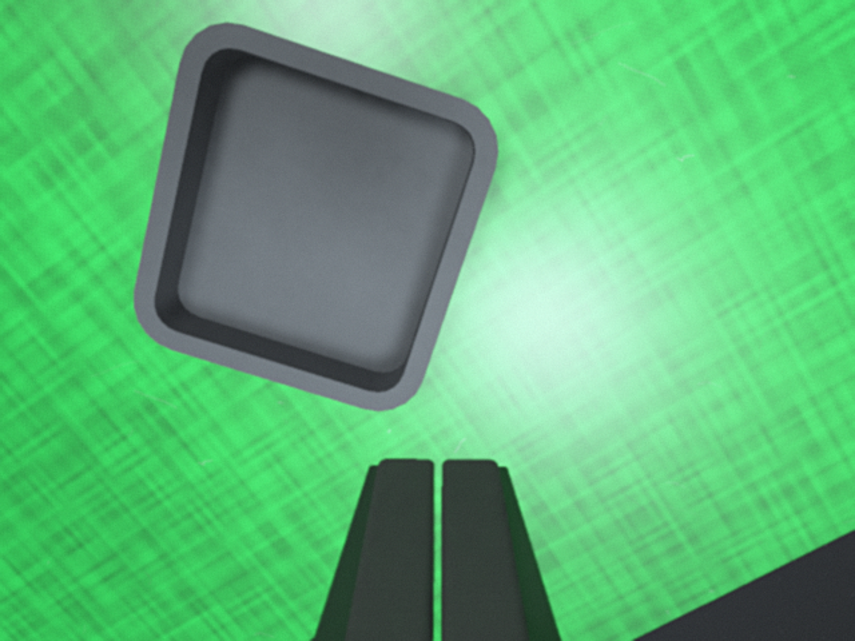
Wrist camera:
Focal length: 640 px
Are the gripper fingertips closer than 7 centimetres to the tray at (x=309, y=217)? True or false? false
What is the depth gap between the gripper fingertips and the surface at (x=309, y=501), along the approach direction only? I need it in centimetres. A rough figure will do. approximately 13 centimetres
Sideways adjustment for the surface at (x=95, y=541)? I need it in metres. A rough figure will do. 0.14 metres to the left
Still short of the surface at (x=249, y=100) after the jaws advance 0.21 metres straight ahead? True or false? false
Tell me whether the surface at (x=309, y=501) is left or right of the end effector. left
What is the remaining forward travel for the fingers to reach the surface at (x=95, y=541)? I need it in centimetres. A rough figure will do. approximately 13 centimetres
